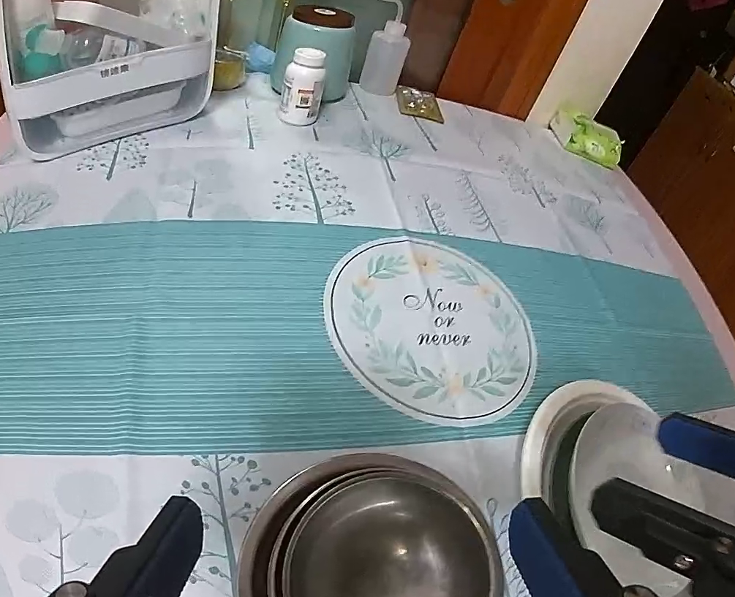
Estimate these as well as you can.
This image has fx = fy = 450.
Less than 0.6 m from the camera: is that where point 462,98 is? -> Nope
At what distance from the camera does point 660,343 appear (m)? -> 0.489 m
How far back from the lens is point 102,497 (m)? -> 0.231 m
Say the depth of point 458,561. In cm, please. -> 20.0 cm
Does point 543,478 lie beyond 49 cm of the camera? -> Nope
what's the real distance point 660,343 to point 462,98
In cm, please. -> 55.9 cm
